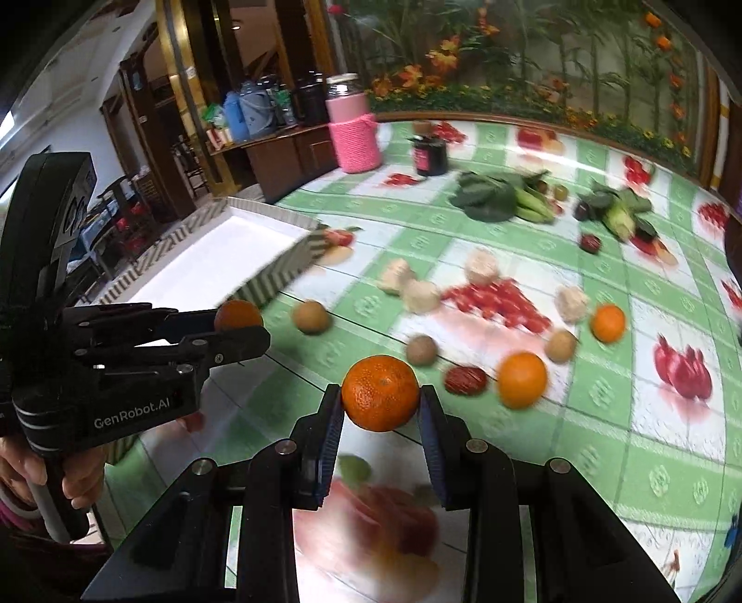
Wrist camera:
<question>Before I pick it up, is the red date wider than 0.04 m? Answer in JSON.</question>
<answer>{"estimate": false}</answer>
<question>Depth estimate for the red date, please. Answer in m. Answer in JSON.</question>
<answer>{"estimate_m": 0.163}</answer>
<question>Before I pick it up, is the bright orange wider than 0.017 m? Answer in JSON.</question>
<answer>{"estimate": true}</answer>
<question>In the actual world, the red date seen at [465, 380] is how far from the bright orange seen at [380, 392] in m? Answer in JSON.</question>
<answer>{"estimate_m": 0.079}</answer>
